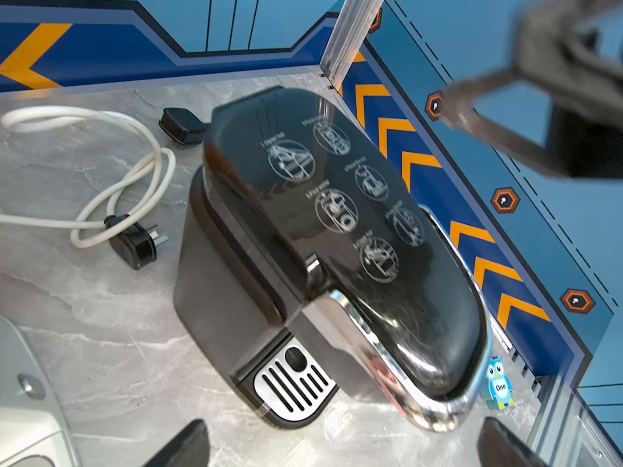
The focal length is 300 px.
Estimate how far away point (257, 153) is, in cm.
15.0
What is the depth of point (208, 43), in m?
0.444
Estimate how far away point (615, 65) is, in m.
0.080
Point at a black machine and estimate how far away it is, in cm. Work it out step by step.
Pixel: (327, 290)
Edge pixels: (204, 142), (434, 430)
Apparent size = sqrt((434 - 204)^2 + (430 - 142)^2) = 369 px
Actual size: about 17.2 cm
Distance from the camera = focal length * actual size / apparent size = 300 * 17.2 / 369 = 14.0 cm
